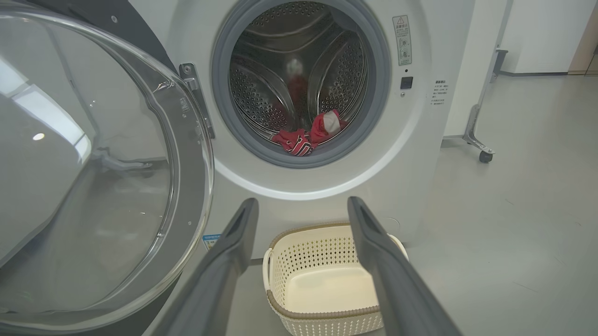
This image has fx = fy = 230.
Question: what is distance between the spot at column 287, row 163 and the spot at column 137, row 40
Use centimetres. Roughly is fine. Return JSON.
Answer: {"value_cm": 31}

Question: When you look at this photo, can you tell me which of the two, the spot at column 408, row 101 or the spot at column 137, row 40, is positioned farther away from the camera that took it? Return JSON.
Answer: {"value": "spot at column 408, row 101"}

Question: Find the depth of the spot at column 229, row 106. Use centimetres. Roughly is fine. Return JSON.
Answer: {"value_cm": 41}

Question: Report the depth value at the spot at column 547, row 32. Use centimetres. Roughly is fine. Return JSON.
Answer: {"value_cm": 217}

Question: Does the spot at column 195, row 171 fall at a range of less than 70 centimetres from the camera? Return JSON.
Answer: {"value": true}

